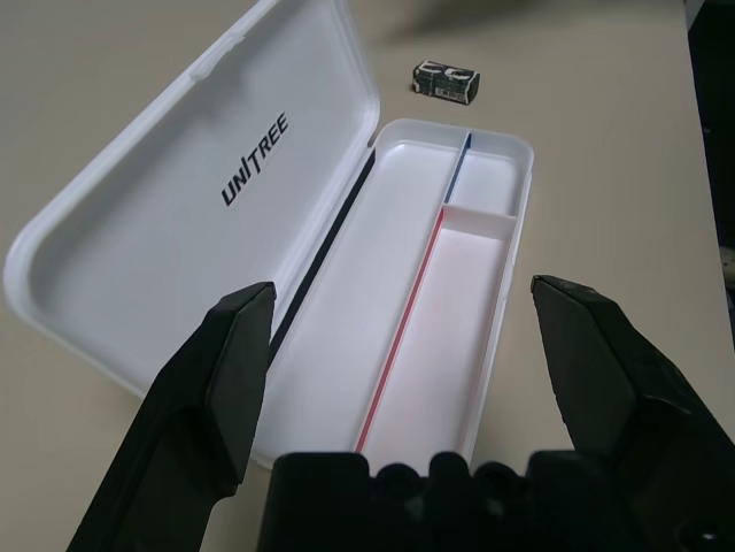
### I want to know how far the tray seen at column 419, row 309 is from the point at column 79, row 120.
(a) 0.270 metres (b) 0.179 metres
(a)

### Give me the depth of the tray seen at column 419, row 309.
(a) 0.415 metres (b) 0.095 metres (c) 0.046 metres (d) 0.199 metres
(d)

### Give me the range from the camera to the point at column 239, row 76.
(a) 0.270 metres (b) 0.170 metres
(b)

### Range to the point at column 538, row 470?
(a) 0.125 metres (b) 0.031 metres (c) 0.062 metres
(c)

### Would you say the point at column 185, row 519 sits under 0.04 metres away from the camera?
(a) Yes (b) No
(b)

### Of the point at column 79, row 120 and the point at column 213, row 483, which lies nearer to the camera?
(a) the point at column 79, row 120 (b) the point at column 213, row 483
(b)

### Where along the depth axis is the point at column 175, row 101, counting from the camera?
(a) 0.313 metres (b) 0.680 metres (c) 0.144 metres
(c)

